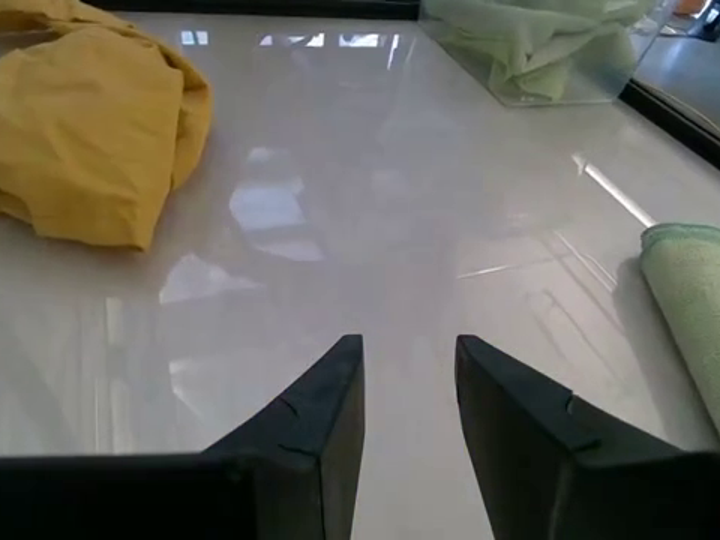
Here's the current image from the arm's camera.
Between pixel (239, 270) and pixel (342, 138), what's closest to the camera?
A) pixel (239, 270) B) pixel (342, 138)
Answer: A
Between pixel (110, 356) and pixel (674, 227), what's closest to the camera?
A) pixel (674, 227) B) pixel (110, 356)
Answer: B
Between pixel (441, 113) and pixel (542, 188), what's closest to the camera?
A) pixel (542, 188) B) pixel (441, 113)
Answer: A
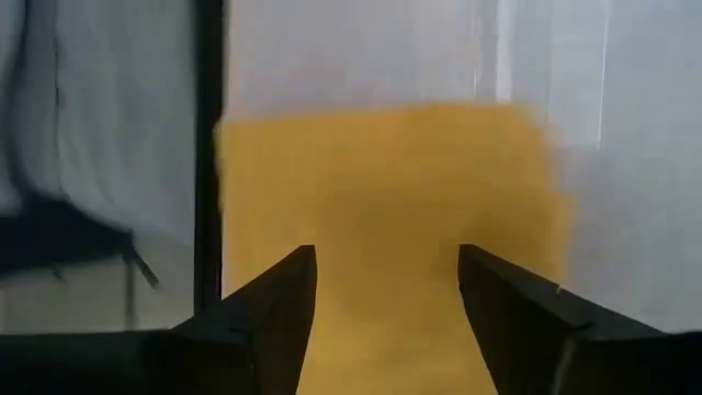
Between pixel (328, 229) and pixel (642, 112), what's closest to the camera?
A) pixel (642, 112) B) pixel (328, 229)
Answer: A
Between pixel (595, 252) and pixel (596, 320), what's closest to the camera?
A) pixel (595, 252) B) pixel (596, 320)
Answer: B
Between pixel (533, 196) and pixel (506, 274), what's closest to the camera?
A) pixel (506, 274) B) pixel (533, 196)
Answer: A
